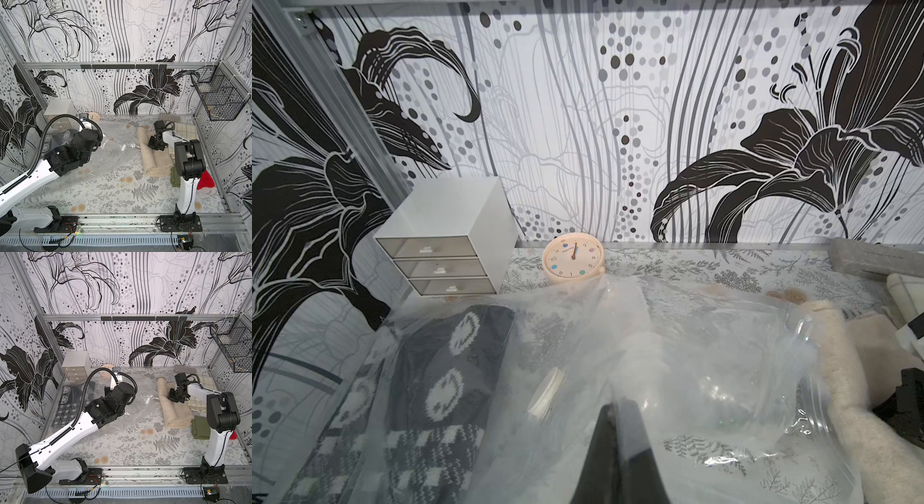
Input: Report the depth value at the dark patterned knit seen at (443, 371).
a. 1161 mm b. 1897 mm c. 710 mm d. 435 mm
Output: d
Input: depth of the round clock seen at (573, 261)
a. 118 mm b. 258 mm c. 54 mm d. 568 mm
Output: d
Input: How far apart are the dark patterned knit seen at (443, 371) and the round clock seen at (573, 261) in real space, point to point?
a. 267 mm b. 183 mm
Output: a
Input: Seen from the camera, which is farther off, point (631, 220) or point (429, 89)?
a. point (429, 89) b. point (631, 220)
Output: b
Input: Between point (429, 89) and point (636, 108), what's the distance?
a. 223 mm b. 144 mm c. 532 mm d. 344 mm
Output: d
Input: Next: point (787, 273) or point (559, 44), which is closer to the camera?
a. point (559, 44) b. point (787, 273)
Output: a
